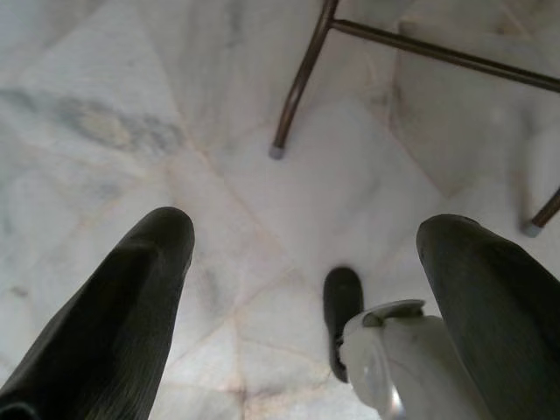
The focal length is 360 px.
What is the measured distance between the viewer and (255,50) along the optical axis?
665 millimetres

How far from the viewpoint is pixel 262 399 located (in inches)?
24.15

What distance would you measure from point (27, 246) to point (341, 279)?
1.913 ft

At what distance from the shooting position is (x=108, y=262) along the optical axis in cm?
7.1

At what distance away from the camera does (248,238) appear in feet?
2.087

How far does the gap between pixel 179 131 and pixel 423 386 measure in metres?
0.585

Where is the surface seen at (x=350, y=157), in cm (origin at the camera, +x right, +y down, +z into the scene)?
(12.1, -9.3, 63.7)

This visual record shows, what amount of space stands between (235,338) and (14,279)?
43.1cm

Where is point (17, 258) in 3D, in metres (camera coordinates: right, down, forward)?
(-0.497, 0.092, 0.667)

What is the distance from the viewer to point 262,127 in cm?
65.1

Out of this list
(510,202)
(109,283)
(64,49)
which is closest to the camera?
(109,283)

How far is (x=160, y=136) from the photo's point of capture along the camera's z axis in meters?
0.663

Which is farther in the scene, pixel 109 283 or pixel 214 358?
pixel 214 358

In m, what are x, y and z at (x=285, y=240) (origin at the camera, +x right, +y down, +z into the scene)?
(0.006, 0.054, 0.632)

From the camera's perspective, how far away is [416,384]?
0.690 feet

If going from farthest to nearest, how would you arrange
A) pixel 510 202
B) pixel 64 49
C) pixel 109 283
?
pixel 64 49, pixel 510 202, pixel 109 283

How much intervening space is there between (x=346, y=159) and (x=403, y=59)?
0.708 feet

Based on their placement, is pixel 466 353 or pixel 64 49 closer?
pixel 466 353

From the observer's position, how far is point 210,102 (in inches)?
26.08

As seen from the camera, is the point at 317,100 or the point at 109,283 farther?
the point at 317,100

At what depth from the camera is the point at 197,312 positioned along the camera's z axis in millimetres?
631

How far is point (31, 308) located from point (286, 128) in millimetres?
572

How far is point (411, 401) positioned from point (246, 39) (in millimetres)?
646
